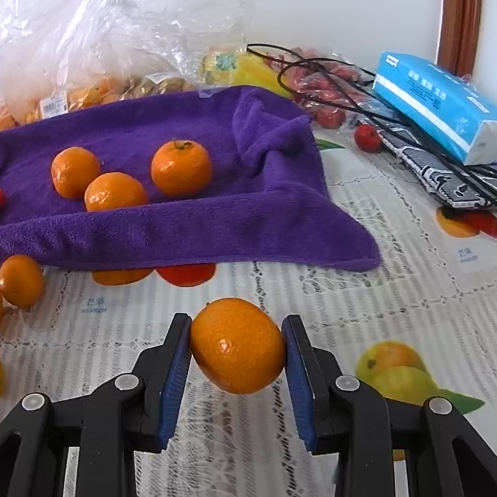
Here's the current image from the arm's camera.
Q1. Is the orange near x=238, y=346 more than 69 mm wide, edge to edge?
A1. no

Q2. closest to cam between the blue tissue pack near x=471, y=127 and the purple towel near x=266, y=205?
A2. purple towel

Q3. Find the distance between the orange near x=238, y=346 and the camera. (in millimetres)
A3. 98

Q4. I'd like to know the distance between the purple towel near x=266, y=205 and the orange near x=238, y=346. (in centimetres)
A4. 9

